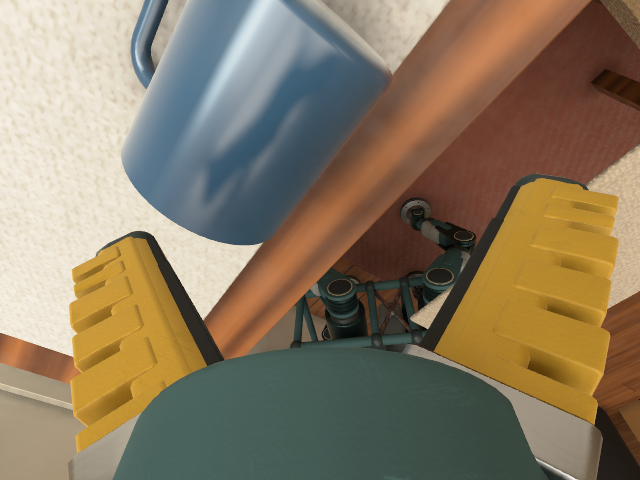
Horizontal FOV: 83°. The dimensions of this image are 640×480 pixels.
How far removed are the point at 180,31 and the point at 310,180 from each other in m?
0.076

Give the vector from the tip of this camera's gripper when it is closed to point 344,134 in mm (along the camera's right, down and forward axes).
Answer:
(7, -46, 34)

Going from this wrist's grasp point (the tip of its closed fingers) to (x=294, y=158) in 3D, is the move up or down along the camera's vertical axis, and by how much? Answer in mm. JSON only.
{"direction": "up", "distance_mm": 35}

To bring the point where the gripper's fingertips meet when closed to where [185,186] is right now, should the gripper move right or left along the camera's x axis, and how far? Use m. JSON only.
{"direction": "left", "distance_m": 0.059}

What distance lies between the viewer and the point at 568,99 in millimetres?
938

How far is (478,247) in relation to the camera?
8.4cm

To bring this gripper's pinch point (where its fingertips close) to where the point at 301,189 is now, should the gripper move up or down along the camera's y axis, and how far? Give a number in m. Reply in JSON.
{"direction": "up", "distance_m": 0.025}

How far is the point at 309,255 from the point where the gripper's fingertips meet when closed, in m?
0.167

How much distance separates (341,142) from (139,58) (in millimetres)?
120

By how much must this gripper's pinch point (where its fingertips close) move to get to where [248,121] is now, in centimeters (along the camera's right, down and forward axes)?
(-2.9, -4.5, 1.3)

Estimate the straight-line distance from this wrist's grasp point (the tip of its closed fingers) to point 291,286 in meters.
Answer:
0.194

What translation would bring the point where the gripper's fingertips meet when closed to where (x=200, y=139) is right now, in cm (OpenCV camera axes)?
(-4.9, -4.0, 1.9)

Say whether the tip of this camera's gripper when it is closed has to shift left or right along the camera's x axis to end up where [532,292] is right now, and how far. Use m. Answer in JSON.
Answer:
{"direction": "right", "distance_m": 0.037}

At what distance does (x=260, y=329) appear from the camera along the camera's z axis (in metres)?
0.343

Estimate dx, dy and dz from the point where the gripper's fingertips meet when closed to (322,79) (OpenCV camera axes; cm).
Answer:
(-0.2, -5.8, 0.7)

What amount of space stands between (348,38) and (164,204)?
99 mm

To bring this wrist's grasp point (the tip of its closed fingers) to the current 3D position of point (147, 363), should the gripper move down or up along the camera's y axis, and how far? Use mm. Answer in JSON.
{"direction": "down", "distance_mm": 23}

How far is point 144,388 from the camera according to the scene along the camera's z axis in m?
0.067

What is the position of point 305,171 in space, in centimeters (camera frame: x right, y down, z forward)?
(-0.6, -3.0, 15.6)

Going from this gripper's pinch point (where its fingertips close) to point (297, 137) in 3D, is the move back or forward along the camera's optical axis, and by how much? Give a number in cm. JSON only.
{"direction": "forward", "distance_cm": 2.1}
